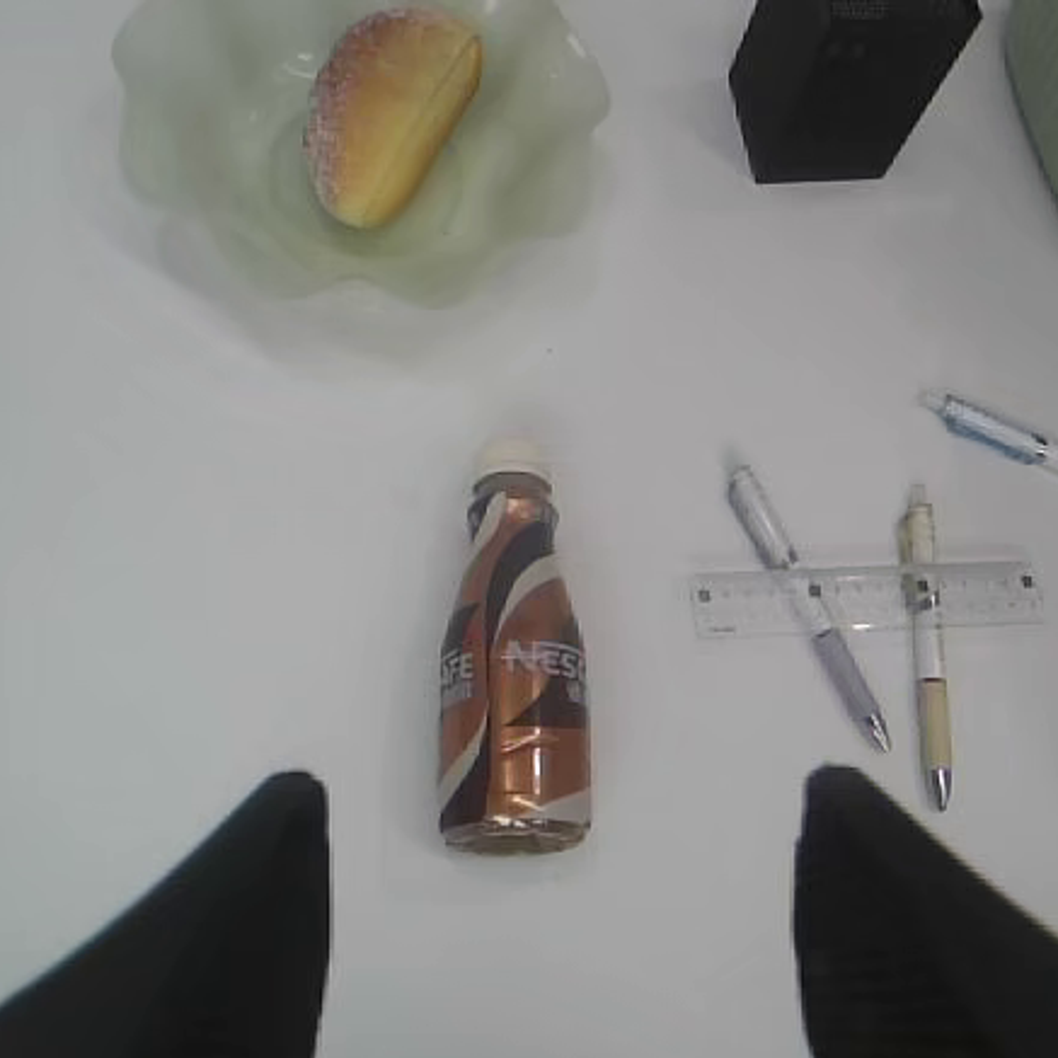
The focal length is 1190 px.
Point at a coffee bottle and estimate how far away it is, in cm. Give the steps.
Pixel: (519, 691)
Opposite edges: (441, 657), (584, 657)
Size in the image = 584 - 441 = 143 px
True size: about 5.4 cm
Distance = focal length * true size / size in the image = 1190 * 5.4 / 143 = 44.9 cm
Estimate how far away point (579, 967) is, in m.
0.454
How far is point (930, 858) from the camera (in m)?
0.098
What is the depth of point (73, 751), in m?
0.456
